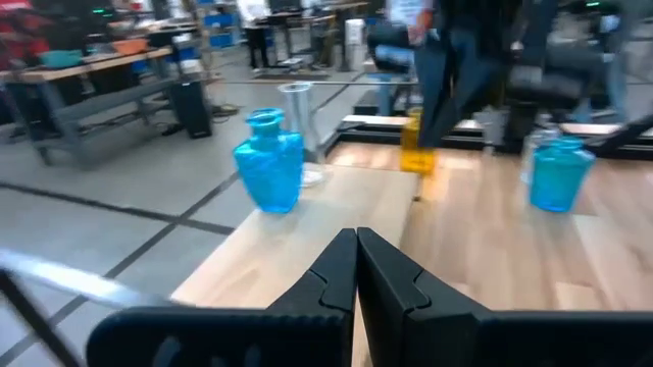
How wide is the vase seen at (268, 156) from the gripper's point of view? [inches]
=> About 3.4 inches.
Need the vase seen at (268, 156)'s length. [inches]
=> About 5.2 inches.
How far away from the viewer does the vase seen at (268, 156) sit? [inches]
=> About 15.2 inches.
